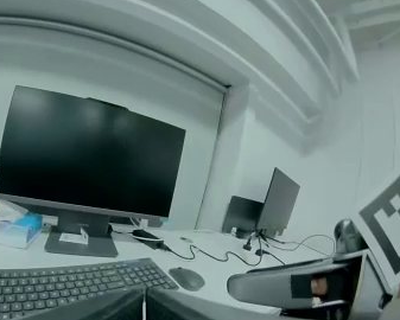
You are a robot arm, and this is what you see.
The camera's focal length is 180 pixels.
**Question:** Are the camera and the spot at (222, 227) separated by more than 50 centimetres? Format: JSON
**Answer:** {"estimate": true}

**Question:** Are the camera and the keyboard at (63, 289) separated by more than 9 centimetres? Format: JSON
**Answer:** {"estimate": true}

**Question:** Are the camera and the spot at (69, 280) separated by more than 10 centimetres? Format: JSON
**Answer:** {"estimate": true}

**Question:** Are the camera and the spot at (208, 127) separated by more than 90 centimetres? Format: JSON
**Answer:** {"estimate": true}

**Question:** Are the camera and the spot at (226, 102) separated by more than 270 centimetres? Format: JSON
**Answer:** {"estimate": false}

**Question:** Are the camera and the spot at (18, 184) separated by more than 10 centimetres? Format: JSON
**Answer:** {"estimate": true}

